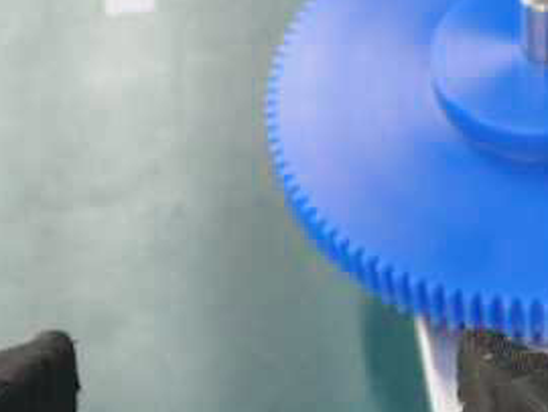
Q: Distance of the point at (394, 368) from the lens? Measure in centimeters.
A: 36.0 cm.
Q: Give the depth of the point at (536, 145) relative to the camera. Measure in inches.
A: 12.9 in.
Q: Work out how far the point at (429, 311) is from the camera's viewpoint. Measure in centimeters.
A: 31.8 cm.
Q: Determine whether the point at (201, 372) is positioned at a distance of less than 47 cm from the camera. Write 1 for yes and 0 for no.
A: 1
